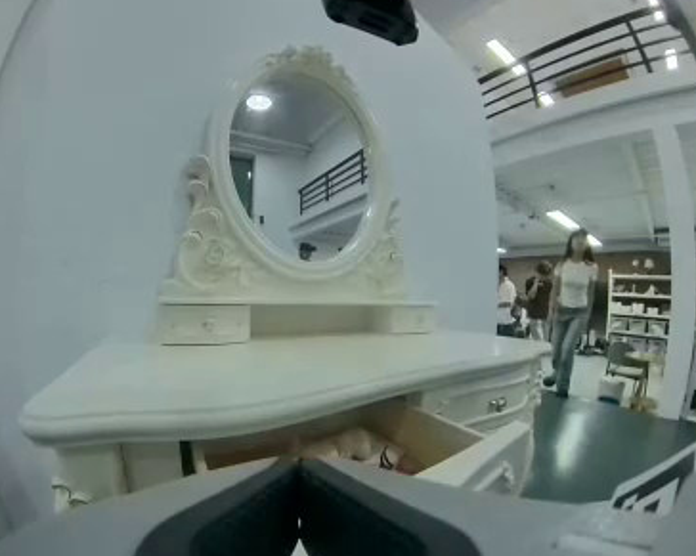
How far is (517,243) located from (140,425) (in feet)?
18.144

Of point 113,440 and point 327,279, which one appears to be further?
point 327,279

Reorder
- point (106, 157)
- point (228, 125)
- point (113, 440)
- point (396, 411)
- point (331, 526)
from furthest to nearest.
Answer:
point (228, 125) > point (106, 157) > point (396, 411) > point (113, 440) > point (331, 526)

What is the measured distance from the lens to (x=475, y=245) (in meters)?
1.222

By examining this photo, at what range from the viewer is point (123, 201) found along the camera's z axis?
51.2 centimetres

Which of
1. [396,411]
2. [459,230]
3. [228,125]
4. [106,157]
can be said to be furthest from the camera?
[459,230]

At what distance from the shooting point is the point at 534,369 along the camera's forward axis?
59.3cm

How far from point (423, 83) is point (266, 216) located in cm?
93.1

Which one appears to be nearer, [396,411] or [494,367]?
[396,411]

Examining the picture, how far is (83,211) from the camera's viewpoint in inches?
18.10

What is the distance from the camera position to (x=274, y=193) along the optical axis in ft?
2.426

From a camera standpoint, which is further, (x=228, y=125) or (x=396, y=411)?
(x=228, y=125)

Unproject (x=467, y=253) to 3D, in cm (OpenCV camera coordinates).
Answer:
(48.8, -10.7, 118.3)

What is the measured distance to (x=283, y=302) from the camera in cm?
58.1

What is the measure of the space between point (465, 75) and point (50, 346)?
1.954 metres

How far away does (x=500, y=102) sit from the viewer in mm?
3356

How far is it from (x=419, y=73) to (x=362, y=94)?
43.9 centimetres

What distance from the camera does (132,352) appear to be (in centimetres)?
37.0

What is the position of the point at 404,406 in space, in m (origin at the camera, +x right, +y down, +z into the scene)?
(0.088, 0.187, 0.404)

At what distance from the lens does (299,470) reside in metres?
0.088

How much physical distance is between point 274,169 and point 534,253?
17.713 feet

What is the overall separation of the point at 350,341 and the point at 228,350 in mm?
266

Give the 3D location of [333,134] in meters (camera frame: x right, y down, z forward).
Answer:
(-0.033, -0.442, 0.864)
